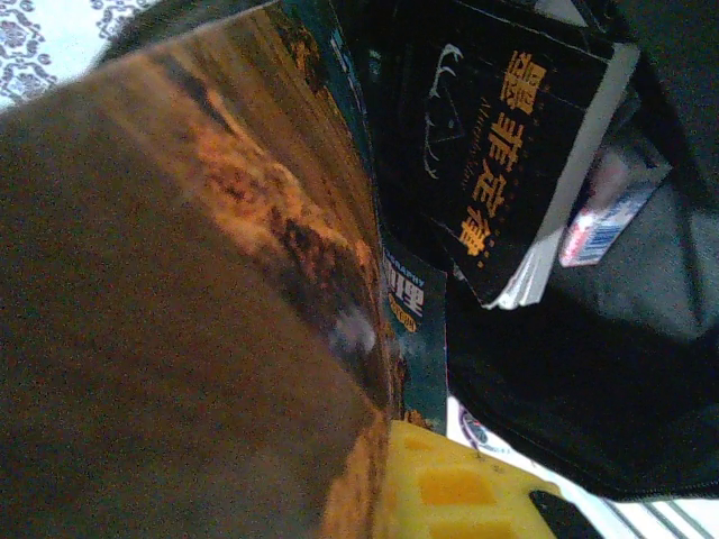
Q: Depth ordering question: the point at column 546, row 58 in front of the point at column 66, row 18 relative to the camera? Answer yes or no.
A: yes
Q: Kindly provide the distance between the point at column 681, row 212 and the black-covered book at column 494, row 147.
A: 97 millimeters
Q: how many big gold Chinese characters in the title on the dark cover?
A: four
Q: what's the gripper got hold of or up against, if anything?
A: The yellow gripper finger is up against a glossy printed magazine or booklet with a brown and orange picture.
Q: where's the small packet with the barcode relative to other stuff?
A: It's in the black bag, next to the thick book with gold Chinese characters.
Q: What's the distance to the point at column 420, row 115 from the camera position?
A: 317 millimeters
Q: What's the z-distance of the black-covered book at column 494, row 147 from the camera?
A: 248 millimeters
